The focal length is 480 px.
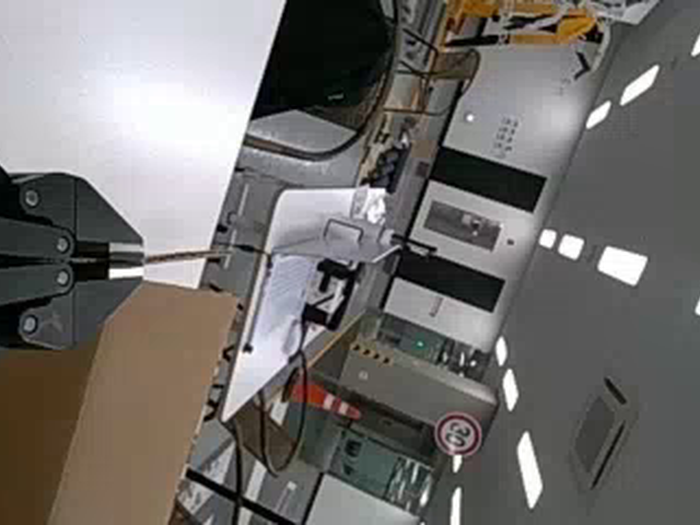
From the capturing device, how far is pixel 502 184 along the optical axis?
9.498 metres

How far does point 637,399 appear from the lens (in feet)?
11.711

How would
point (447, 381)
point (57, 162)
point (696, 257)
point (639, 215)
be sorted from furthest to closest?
point (447, 381) > point (639, 215) > point (696, 257) > point (57, 162)

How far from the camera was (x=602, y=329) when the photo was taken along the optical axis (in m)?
4.786

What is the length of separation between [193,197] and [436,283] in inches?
378.90

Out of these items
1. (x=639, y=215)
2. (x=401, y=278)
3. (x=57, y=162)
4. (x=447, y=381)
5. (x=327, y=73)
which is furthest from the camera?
(x=401, y=278)

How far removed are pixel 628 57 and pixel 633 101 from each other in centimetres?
171.1

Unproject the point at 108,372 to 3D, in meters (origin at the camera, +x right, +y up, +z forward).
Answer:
(-0.125, -0.057, 0.239)

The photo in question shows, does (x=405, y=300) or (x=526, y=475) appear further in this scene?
(x=405, y=300)

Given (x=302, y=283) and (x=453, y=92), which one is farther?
(x=453, y=92)

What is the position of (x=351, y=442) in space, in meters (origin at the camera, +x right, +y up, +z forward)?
(0.015, -3.920, 10.267)

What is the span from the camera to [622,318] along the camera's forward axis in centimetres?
442.3

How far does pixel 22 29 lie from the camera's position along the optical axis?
0.894 ft

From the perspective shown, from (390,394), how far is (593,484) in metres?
4.654

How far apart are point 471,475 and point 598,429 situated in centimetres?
431.3

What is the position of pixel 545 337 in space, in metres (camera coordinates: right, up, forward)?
(2.725, -1.056, 6.693)

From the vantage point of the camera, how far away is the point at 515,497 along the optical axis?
538.1cm

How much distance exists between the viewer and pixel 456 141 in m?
9.526

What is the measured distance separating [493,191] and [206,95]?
964.5 centimetres

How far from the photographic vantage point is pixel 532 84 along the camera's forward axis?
30.182 ft

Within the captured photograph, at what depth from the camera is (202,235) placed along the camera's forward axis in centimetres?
52.9

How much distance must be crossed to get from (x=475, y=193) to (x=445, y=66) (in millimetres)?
5666

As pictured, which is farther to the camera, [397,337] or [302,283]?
[397,337]
